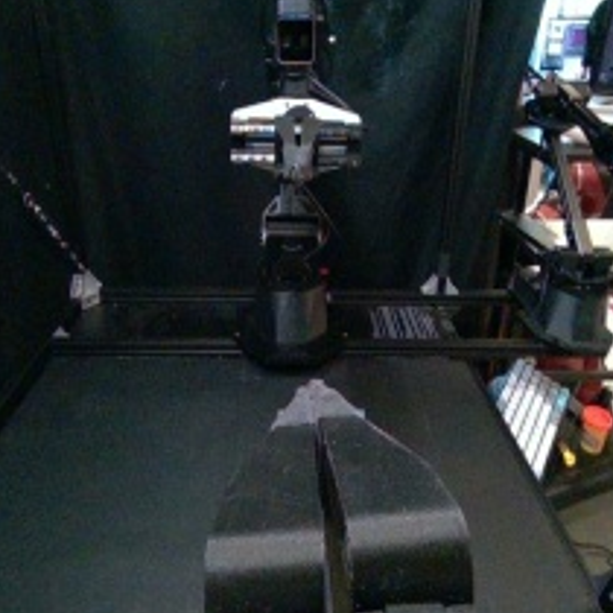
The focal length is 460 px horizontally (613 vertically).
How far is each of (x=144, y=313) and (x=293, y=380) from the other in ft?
1.085

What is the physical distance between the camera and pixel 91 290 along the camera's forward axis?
879 millimetres

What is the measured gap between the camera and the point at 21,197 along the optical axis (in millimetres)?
697

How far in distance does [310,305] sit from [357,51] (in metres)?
0.380

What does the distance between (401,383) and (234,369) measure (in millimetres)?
265

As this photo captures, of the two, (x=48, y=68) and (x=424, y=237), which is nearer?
(x=48, y=68)

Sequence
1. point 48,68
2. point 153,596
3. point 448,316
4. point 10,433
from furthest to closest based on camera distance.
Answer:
point 448,316 > point 48,68 > point 10,433 > point 153,596

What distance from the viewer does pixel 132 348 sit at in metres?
0.756

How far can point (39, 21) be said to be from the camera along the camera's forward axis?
2.409ft

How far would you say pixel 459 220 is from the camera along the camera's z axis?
971 millimetres

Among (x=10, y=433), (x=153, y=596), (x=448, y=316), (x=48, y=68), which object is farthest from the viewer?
(x=448, y=316)

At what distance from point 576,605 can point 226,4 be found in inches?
32.73

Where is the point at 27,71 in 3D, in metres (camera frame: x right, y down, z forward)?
(-0.438, -0.276, 0.718)

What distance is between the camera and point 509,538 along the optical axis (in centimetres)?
50.4

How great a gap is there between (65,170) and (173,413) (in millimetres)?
416

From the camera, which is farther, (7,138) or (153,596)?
(7,138)

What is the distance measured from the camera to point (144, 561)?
1.511ft

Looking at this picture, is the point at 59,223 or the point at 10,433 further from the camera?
the point at 59,223

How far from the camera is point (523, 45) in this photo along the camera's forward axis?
863 mm

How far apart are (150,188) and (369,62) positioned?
454 millimetres

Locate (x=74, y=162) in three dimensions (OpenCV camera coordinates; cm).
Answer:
(-42.2, -19.6, 82.9)

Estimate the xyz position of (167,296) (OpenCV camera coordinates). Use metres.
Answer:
(-0.275, -0.014, 0.904)

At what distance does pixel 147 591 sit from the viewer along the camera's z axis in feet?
1.434
